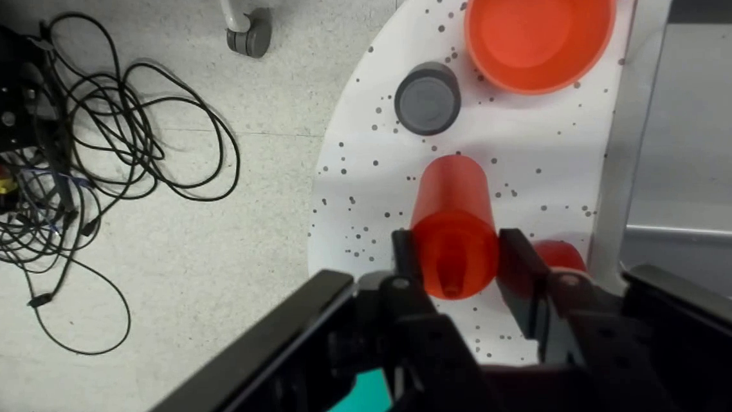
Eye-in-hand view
The photo places the red sauce bottle at (454, 192) at a depth of 0.182 meters.
With the spot at pixel (487, 111) set to zero depth, the sink at (722, 182) sits at 0.044 meters.
Along the camera's viewing axis, the white table at (357, 192) is 0.271 meters out.
Looking through the camera, the spot at pixel (502, 4) is about 0.218 meters away.
The segment joining the red sauce bottle at (454, 192) and the sink at (722, 182) has a length of 0.214 meters.
The front-to-back separation from the spot at pixel (427, 107) back to the spot at pixel (154, 357) is 0.897 meters.
In this image, the depth of the spot at pixel (369, 259) is roughly 0.283 meters.
Straight-line distance, the white table at (357, 192) to the spot at pixel (36, 377): 1.306 meters.
